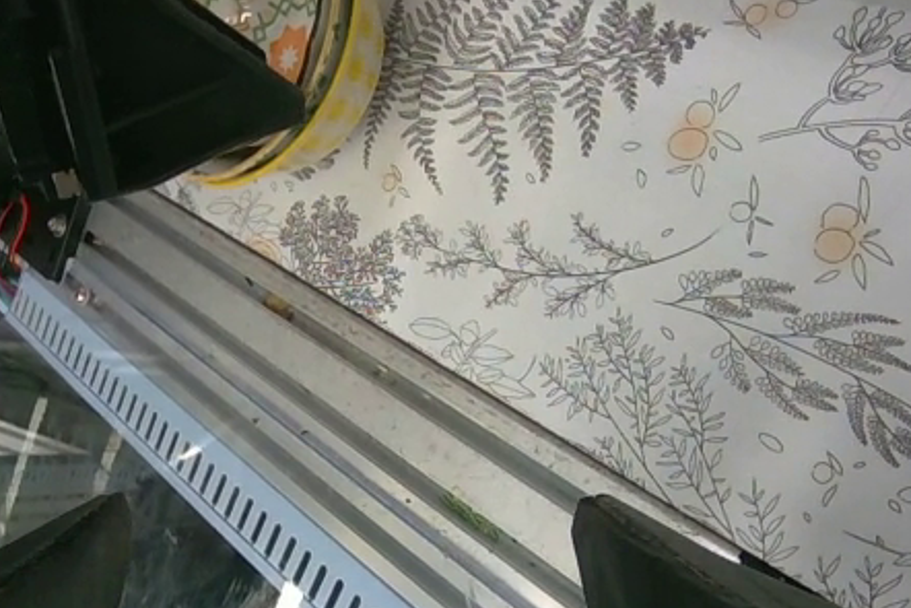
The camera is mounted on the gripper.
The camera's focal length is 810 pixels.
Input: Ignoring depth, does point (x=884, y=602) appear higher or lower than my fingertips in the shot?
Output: Lower
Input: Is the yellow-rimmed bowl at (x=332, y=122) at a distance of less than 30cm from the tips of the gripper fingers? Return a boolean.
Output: True
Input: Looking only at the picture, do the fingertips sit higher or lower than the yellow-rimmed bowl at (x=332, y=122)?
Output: Lower
